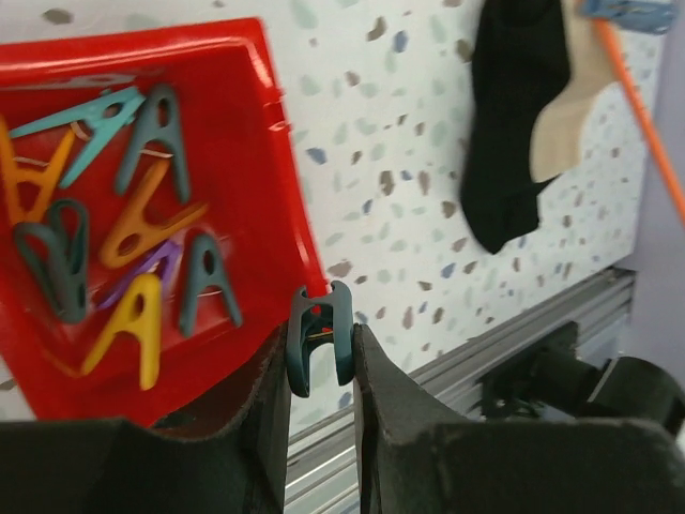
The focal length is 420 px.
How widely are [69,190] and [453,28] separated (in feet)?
0.954

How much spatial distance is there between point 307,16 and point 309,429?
285 millimetres

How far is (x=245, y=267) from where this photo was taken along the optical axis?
0.238 meters

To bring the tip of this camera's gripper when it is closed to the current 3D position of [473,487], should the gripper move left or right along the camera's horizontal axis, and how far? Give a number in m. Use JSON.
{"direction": "right", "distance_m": 0.017}

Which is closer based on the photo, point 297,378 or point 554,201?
point 297,378

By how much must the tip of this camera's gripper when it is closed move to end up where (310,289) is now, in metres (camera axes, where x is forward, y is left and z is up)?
(0.048, 0.010, 0.011)

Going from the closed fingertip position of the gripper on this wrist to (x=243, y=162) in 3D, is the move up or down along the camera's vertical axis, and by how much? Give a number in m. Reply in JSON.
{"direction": "up", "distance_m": 0.070}

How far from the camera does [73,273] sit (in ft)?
0.611

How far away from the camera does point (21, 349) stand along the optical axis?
0.134 meters

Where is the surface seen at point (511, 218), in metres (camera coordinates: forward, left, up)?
(0.397, -0.154, 0.040)

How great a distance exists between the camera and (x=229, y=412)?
0.075 metres

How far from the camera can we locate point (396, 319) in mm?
353

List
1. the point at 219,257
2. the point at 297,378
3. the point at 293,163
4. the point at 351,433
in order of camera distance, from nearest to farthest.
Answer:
1. the point at 297,378
2. the point at 293,163
3. the point at 219,257
4. the point at 351,433

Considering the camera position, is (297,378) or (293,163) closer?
(297,378)

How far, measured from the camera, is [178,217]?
0.213m

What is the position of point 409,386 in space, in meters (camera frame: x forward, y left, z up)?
(0.090, -0.013, -0.027)

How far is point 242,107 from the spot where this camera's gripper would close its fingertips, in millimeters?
99

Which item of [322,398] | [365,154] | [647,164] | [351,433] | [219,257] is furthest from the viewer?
[647,164]

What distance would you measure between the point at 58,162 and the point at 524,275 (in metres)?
0.438

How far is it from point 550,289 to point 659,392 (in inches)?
6.10

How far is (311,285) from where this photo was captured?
0.638ft

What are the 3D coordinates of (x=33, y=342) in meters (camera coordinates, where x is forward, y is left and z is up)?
(0.138, 0.106, -0.027)

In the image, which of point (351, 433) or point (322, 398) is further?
point (351, 433)

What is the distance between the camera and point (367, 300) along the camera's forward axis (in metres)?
0.328

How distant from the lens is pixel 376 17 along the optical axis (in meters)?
0.279

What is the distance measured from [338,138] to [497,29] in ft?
0.526
